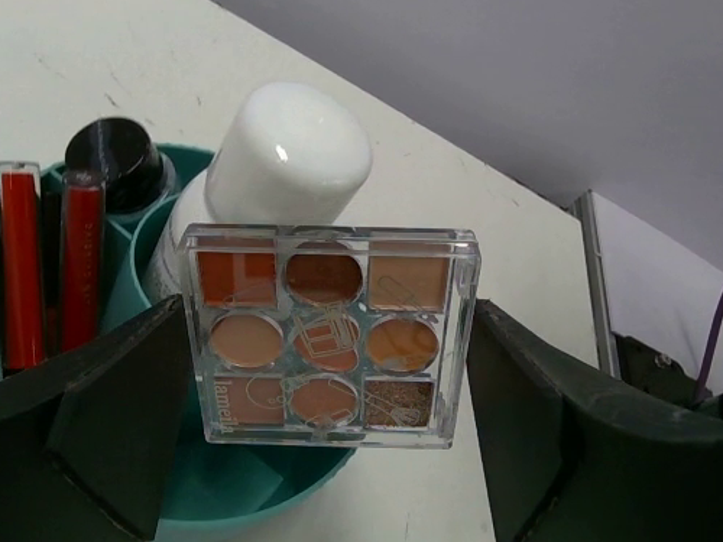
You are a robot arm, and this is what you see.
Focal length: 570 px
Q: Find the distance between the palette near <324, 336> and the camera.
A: 14.1 centimetres
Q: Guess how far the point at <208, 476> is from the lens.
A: 24.6 centimetres
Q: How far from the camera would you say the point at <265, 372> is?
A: 14.7 centimetres
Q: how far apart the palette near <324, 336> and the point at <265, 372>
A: 1.9 centimetres
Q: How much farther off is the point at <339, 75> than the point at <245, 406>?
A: 38.8 centimetres
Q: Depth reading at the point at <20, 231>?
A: 17.5 centimetres
